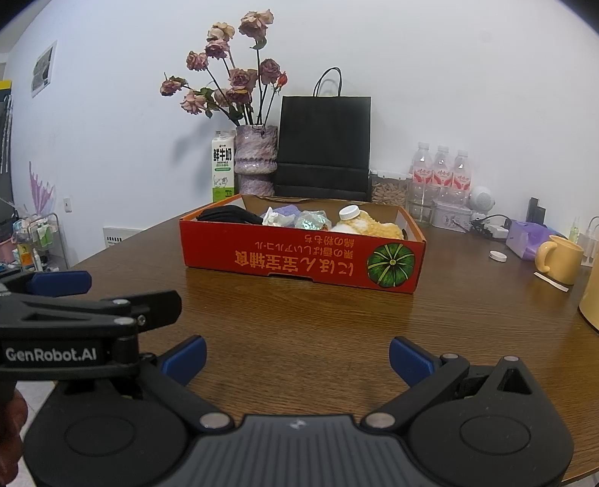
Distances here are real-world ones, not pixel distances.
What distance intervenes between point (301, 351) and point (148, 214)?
3.683 feet

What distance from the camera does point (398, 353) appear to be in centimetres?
12.0

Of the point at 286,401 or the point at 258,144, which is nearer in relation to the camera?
the point at 286,401

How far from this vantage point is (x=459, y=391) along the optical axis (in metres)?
0.07

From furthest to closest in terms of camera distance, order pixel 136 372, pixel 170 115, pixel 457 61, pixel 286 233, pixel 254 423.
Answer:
1. pixel 170 115
2. pixel 457 61
3. pixel 286 233
4. pixel 136 372
5. pixel 254 423

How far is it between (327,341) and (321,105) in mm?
664

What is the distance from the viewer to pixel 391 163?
80.9 centimetres

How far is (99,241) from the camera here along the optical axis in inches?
49.94

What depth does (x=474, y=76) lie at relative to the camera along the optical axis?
63.8 centimetres

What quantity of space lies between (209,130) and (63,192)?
1.16 meters

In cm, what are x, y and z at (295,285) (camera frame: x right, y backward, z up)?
(-0.6, -35.6, -5.4)

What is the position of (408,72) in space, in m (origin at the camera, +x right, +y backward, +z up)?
(0.327, -0.699, 0.531)

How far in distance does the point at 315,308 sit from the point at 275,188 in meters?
0.62

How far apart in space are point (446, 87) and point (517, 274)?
0.60 metres

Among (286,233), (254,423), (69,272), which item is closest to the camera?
(254,423)

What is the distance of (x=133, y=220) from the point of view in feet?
3.78

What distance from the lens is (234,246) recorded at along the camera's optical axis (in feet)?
1.21

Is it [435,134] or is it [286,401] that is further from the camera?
[435,134]

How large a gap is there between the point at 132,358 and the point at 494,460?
0.335 feet

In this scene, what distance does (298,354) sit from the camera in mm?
236

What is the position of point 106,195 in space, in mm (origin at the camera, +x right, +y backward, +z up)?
(-954, -1155, 265)

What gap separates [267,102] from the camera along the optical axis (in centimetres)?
82.1
